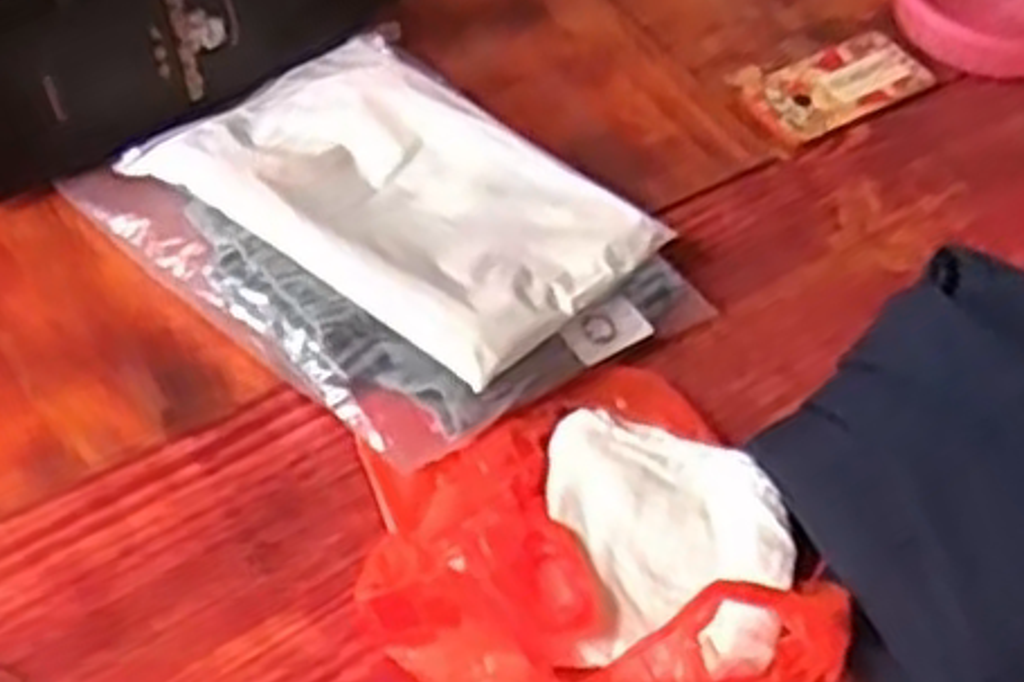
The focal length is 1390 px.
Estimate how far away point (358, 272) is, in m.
0.913
